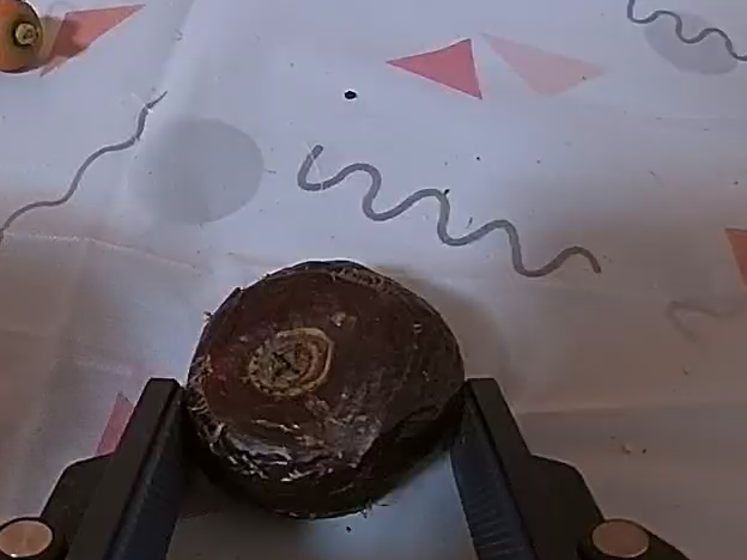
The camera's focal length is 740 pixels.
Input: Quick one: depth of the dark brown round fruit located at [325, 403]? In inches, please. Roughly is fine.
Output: 4 inches.
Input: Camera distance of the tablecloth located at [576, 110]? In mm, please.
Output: That's 175 millimetres.
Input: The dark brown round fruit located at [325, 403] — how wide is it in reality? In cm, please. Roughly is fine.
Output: 4 centimetres
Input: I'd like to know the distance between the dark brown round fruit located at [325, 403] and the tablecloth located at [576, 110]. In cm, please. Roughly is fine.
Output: Somewhere around 11 centimetres.
